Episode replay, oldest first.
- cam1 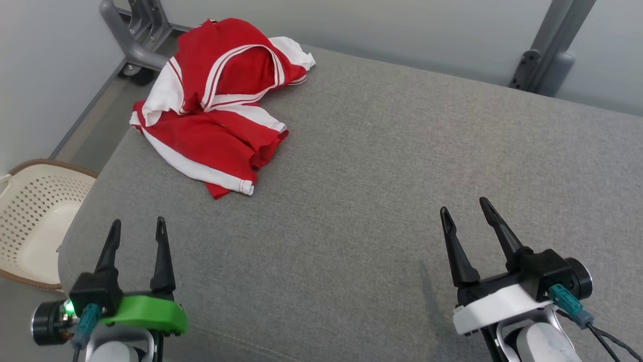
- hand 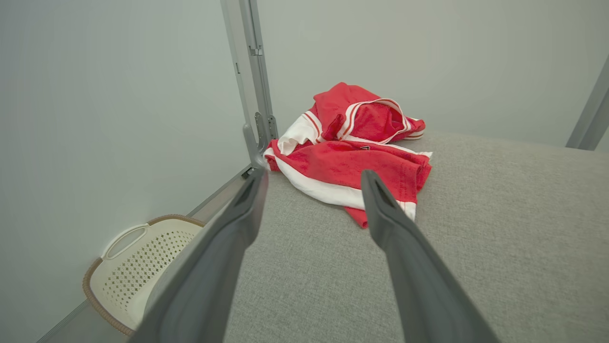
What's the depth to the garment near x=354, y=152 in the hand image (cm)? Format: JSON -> {"estimate_cm": 30.2}
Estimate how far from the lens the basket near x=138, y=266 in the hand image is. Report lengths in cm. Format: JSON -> {"estimate_cm": 61.4}
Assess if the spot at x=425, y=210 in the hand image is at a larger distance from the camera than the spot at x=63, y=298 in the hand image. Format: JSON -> {"estimate": false}
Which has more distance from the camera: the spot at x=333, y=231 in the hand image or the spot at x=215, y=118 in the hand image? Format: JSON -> {"estimate": "spot at x=215, y=118 in the hand image"}
